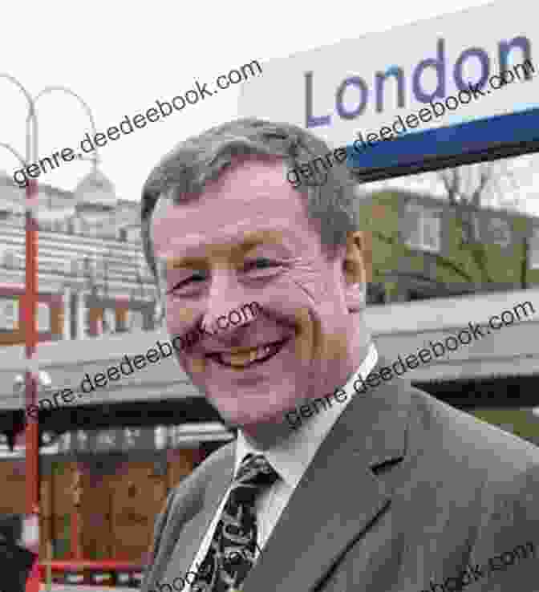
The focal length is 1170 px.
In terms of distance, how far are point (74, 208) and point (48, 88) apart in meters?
1.76

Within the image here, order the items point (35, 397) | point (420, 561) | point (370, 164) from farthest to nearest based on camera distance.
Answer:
1. point (35, 397)
2. point (370, 164)
3. point (420, 561)

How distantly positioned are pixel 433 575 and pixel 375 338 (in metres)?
14.6

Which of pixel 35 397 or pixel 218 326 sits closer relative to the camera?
pixel 218 326

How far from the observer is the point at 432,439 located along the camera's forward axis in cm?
185

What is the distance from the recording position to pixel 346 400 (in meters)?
1.91

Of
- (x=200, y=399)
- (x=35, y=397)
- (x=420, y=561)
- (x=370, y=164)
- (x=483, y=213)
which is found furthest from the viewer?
(x=483, y=213)

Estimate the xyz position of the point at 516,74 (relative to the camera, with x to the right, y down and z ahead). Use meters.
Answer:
(1.78, -1.60, 8.45)

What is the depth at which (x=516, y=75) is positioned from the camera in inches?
332

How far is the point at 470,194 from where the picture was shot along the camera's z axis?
35375mm

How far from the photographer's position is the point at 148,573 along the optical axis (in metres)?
2.38

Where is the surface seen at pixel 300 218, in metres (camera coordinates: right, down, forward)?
(0.05, -0.12, 1.75)

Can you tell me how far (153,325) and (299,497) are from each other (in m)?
36.3

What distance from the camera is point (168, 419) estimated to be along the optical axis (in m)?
25.5

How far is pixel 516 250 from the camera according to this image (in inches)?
1550

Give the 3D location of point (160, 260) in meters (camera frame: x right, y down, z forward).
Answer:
(-0.17, -0.06, 1.83)

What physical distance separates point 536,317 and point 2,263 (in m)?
34.8

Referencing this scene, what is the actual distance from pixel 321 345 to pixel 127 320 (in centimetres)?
5021

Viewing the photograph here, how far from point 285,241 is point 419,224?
126ft

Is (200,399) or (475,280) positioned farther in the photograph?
(475,280)

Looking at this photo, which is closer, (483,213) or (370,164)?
(370,164)

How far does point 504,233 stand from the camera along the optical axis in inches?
1492

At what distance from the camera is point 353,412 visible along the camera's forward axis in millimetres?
1920
